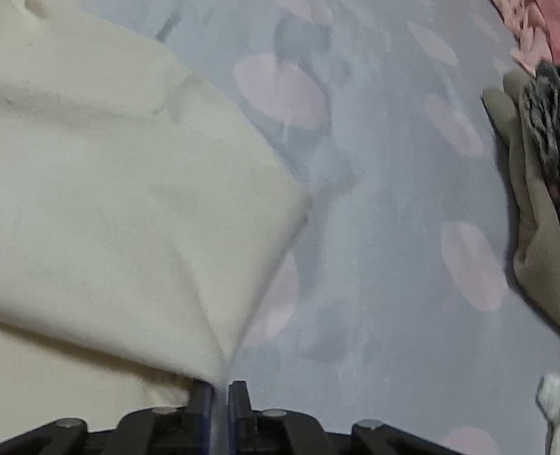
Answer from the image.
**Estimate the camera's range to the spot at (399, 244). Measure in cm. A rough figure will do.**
Around 26 centimeters.

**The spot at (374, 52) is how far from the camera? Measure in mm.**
Somewhere near 378 millimeters.

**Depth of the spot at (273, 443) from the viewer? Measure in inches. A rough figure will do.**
4 inches.

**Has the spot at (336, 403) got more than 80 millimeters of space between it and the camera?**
yes

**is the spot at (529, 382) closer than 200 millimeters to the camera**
no

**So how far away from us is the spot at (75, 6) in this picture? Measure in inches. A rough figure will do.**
It's roughly 9 inches from the lens.

